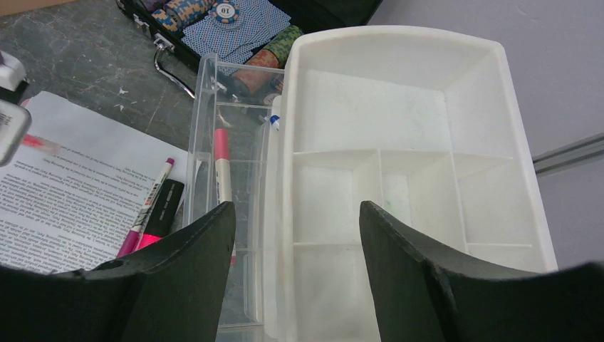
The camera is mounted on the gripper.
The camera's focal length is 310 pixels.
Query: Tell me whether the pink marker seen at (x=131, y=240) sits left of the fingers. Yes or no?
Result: Yes.
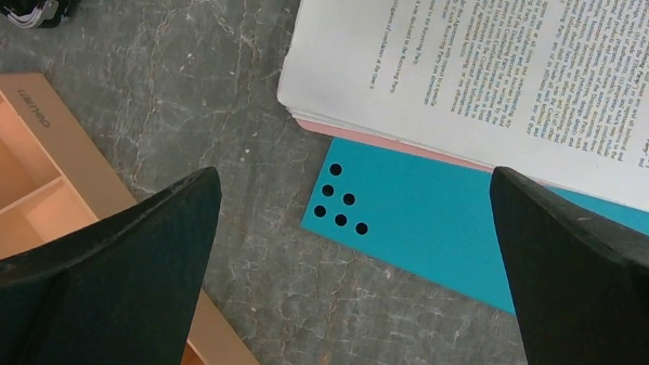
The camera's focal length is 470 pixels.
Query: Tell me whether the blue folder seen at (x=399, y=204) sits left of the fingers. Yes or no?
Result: No.
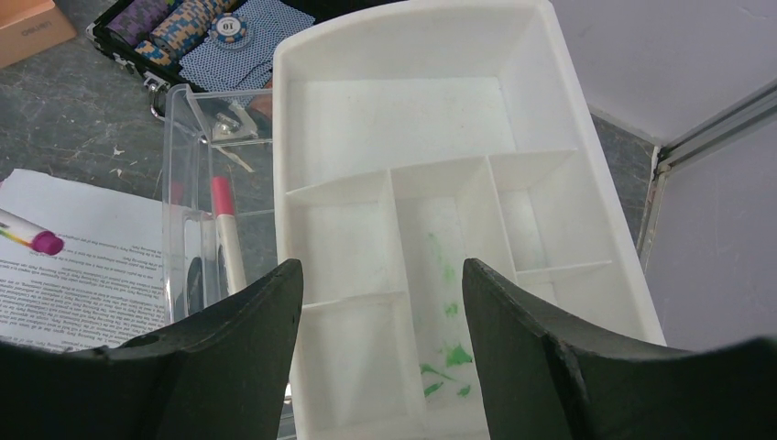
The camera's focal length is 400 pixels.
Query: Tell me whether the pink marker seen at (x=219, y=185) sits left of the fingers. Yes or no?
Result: Yes.
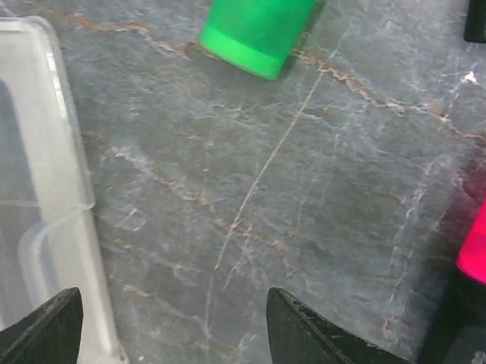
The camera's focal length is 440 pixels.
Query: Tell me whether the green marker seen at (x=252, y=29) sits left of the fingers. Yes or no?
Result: No.
